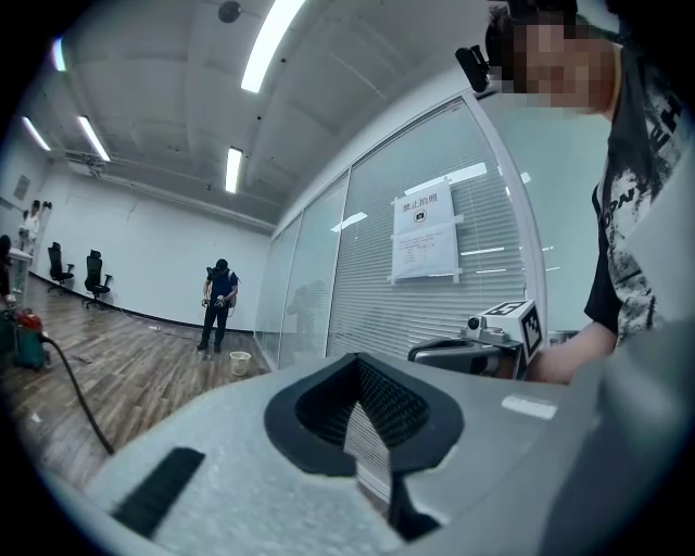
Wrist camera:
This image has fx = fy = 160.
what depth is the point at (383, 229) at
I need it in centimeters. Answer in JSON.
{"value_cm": 93.6}

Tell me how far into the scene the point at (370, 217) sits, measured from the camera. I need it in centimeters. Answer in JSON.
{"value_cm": 104.7}

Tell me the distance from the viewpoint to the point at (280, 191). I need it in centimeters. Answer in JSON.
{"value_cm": 343.0}

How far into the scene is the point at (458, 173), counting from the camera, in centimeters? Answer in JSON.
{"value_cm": 61.8}

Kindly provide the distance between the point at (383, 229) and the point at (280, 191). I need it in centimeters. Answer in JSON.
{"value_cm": 358.7}

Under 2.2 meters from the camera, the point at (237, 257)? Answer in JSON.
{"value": false}

